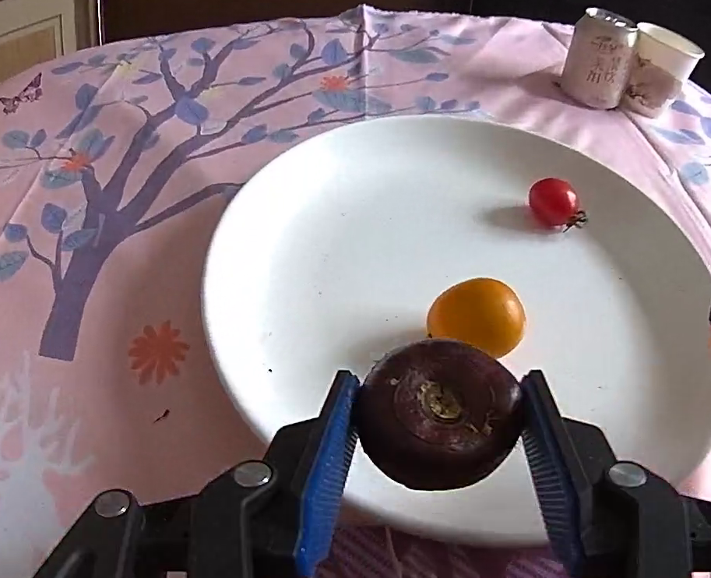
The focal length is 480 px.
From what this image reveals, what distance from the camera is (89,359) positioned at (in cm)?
21.1

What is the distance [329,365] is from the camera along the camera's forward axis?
0.675 feet

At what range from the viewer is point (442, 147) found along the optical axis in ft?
0.958

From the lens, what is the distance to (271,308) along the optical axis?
0.219 m

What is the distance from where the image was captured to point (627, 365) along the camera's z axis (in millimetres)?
205

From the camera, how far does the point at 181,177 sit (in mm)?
300

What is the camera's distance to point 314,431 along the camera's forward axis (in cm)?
9.7

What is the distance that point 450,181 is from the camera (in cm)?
28.7

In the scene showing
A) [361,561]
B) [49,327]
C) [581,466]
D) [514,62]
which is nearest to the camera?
[581,466]

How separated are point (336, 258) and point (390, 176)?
0.069 metres

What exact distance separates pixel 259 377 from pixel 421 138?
18.5 cm

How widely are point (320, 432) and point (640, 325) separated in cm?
20.0

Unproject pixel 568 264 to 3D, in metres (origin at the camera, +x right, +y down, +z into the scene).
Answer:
(0.119, -0.013, 0.249)

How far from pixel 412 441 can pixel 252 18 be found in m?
1.110

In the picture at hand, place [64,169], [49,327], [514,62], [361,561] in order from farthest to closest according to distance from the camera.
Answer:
[514,62] > [64,169] > [49,327] > [361,561]

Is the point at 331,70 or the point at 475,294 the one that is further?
the point at 331,70

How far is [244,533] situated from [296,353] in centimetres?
13.9

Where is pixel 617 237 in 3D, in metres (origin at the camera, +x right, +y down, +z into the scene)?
(0.156, -0.030, 0.255)

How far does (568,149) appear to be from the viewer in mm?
280

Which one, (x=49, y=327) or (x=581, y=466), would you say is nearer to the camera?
(x=581, y=466)

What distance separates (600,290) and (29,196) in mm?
386

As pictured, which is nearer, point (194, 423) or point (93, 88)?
point (194, 423)

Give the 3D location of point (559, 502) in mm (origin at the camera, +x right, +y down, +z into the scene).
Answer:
(36, 40, 76)
